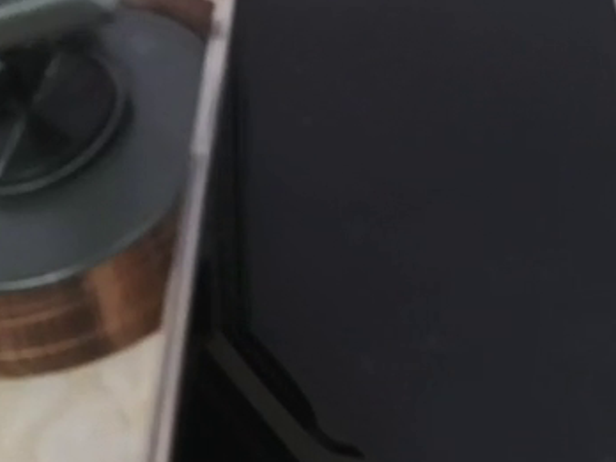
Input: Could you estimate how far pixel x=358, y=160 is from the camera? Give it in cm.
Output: Close to 14 cm.
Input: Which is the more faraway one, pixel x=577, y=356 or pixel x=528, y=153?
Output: Farther: pixel x=528, y=153
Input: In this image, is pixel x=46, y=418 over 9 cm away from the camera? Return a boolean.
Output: true
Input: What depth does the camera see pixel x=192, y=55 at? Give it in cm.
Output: Depth: 17 cm.
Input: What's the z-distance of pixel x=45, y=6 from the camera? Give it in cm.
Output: About 11 cm from the camera.
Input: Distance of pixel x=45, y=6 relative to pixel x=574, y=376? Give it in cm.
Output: Around 8 cm, point to point.
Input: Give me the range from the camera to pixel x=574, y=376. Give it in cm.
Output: Estimated at 11 cm.
